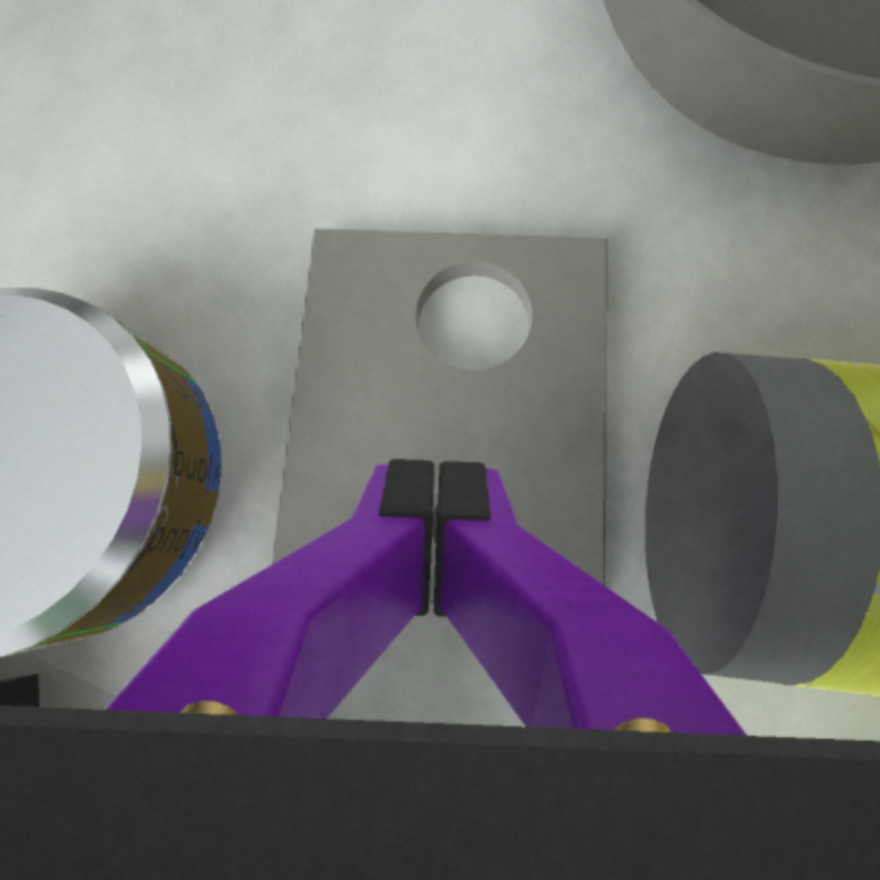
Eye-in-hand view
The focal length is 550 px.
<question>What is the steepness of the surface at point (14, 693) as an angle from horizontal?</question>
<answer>90 degrees</answer>
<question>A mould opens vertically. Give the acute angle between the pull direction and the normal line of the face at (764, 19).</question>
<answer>0 degrees</answer>
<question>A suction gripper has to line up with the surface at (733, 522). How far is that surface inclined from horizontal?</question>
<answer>90 degrees</answer>
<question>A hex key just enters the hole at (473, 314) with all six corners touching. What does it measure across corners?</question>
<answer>1.2 inches</answer>
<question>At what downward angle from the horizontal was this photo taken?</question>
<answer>78 degrees</answer>
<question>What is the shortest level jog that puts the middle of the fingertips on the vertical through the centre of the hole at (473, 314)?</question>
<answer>2.2 inches</answer>
